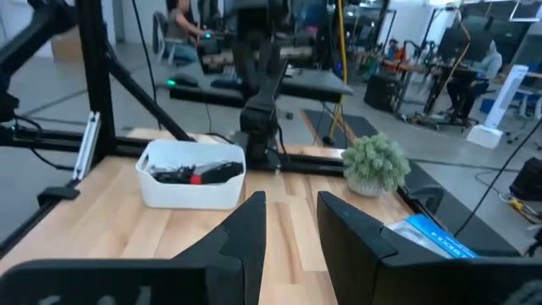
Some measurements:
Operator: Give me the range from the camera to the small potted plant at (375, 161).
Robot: 58.1 centimeters
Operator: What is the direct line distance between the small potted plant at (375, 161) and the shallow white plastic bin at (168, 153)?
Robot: 44.3 centimeters
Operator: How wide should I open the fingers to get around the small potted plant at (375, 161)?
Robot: 13.3 centimeters
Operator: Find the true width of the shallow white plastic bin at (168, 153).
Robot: 18.5 centimeters
